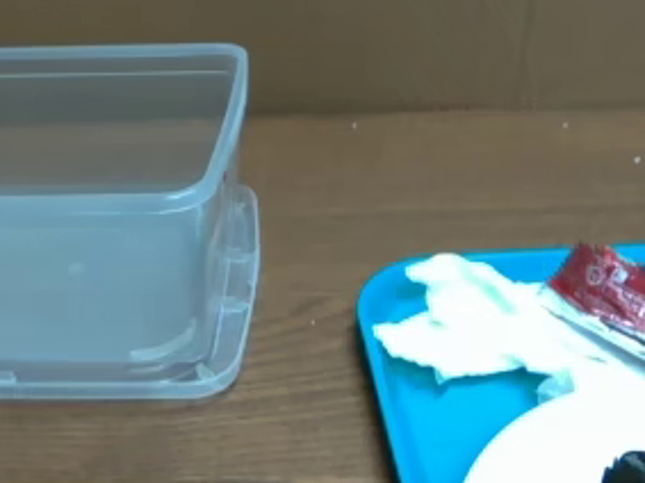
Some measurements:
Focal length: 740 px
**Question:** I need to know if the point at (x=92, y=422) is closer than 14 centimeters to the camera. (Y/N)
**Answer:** N

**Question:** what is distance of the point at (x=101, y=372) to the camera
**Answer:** 34.0 centimeters

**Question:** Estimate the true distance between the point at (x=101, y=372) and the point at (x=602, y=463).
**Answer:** 21.4 centimeters

